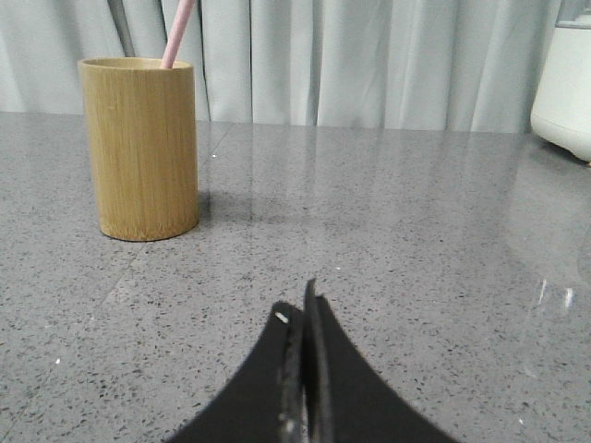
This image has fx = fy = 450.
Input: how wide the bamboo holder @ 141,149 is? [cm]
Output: About 7.7 centimetres.
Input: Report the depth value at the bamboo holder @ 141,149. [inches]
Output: Depth: 13.0 inches.
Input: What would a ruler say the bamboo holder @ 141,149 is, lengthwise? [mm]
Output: That's around 152 millimetres.
